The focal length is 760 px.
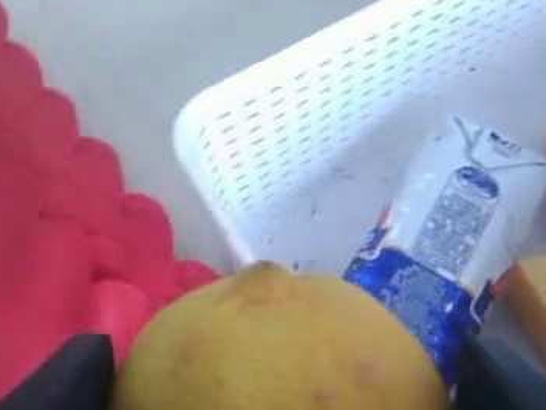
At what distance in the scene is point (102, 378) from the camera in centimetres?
10.9

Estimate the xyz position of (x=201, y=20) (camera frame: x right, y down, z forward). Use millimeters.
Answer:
(-35, -91, 376)

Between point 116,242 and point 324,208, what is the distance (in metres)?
0.085

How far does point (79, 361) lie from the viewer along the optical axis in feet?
0.344

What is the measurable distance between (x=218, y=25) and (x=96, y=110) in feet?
0.244

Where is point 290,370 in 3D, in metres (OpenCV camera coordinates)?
(0.002, 0.021, 0.096)

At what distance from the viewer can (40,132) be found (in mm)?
326

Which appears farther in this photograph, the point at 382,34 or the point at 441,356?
the point at 382,34

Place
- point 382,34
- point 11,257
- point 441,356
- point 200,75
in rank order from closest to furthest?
point 441,356 < point 382,34 < point 11,257 < point 200,75

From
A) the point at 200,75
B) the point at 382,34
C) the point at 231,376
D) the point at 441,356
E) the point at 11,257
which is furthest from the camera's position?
the point at 200,75

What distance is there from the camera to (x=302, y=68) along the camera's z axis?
0.257m

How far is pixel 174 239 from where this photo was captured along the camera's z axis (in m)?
0.293

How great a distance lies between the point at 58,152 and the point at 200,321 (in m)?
0.234

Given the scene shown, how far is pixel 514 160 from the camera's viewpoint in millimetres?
271

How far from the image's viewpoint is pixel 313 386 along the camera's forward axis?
0.095m

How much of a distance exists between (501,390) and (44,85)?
0.281 meters

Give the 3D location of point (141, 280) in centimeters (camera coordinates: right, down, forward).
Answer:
(-5.0, 2.9, 29.3)

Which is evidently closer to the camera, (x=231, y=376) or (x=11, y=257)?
(x=231, y=376)

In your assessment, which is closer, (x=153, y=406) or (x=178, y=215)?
(x=153, y=406)

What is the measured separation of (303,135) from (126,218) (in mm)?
78

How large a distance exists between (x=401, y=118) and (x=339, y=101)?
0.163 ft

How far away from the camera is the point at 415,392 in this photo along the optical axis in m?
0.101

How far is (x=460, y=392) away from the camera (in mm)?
116
